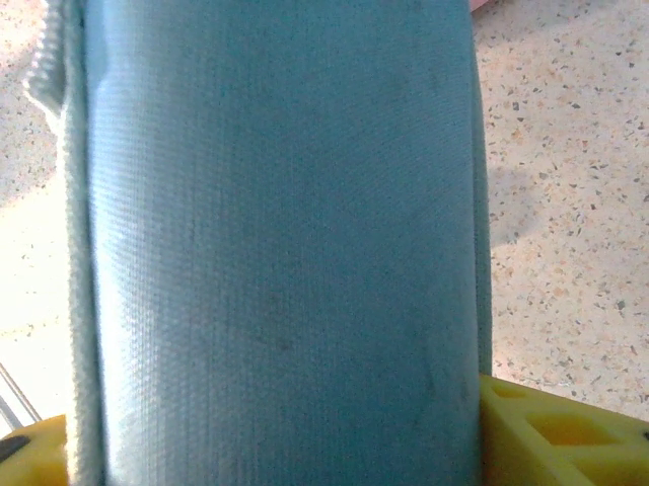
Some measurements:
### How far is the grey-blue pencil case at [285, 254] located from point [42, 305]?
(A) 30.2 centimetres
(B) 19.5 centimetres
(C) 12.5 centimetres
A

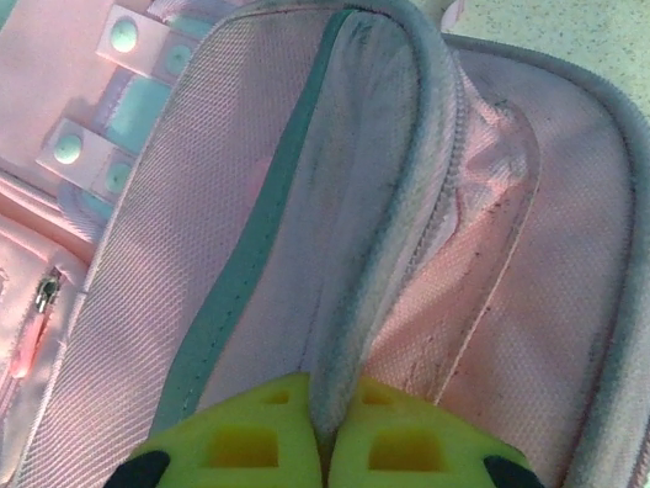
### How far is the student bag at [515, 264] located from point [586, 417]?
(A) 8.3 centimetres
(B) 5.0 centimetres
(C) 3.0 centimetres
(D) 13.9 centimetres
C

